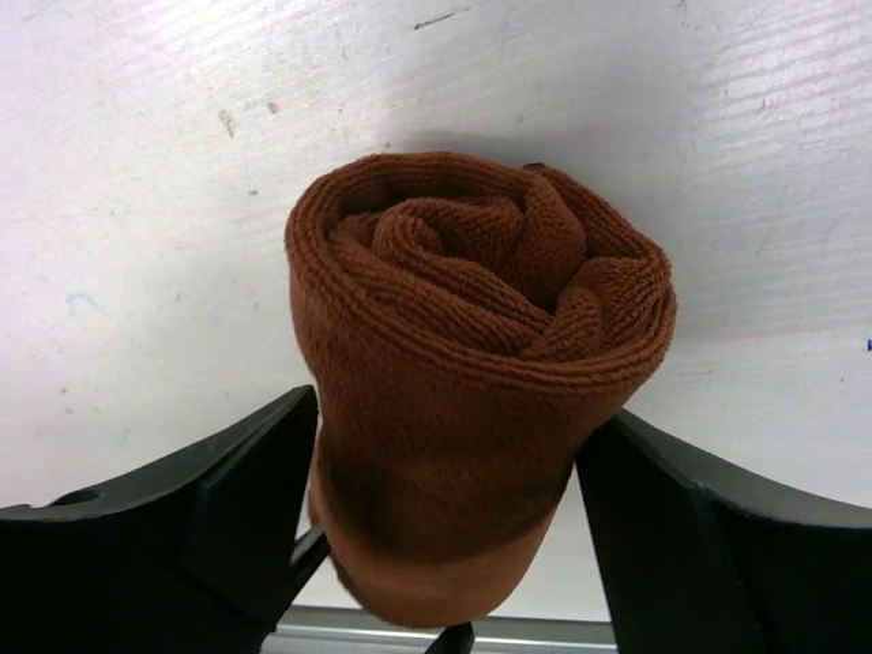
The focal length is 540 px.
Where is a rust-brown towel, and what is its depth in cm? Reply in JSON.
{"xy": [483, 309], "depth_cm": 9.5}
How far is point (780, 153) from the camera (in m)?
0.12
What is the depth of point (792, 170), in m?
0.12
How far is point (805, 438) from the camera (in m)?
0.17
